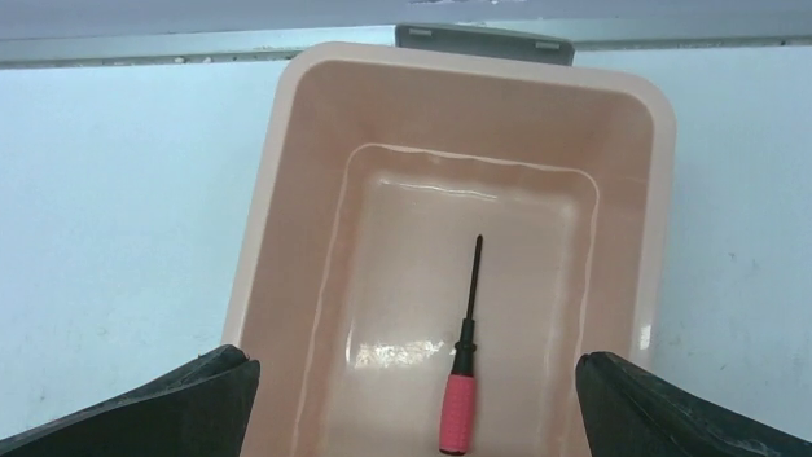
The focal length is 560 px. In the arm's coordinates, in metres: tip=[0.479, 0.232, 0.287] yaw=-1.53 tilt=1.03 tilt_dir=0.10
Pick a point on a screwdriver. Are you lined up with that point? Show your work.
Screwdriver: pixel (465, 346)
Where the gripper would land if lowered vertically: (452, 369)
Offset right in the image: about 0.010 m
Offset up in the image: about 0.018 m
Image right, in the arm's axes = (cos(yaw), sin(yaw)) = (cos(-1.53), sin(-1.53)) = (0.041, -0.999)
Image up, in the arm's axes = (-sin(yaw), cos(yaw)) = (0.999, 0.041)
Move = offset right * image right + offset up * image up = 0.010 * (0.041, -0.999) + 0.018 * (0.999, 0.041) = (0.018, -0.009) m
Target = tip + move = (0.479, 0.232) + (0.018, -0.009) = (0.497, 0.223) m
Length of the move = sqrt(0.018^2 + (-0.009)^2) = 0.02012 m
Lined up (within 0.02 m)? 0.02012 >= 0.02, so no
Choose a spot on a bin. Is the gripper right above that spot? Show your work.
Bin: pixel (270, 210)
Where the gripper would land if lowered vertically: (452, 369)
Offset right in the image: about -0.093 m
Offset up in the image: about 0.084 m
Image right, in the arm's axes = (cos(yaw), sin(yaw)) = (cos(-1.53), sin(-1.53)) = (0.041, -0.999)
Image up, in the arm's axes = (-sin(yaw), cos(yaw)) = (0.999, 0.041)
Move = offset right * image right + offset up * image up = -0.093 * (0.041, -0.999) + 0.084 * (0.999, 0.041) = (0.080, 0.096) m
Target = tip + move = (0.479, 0.232) + (0.080, 0.096) = (0.559, 0.328) m
Length of the move = sqrt(0.080^2 + 0.096^2) = 0.125 m
Lined up (within 0.02 m)? 0.125 >= 0.02, so no
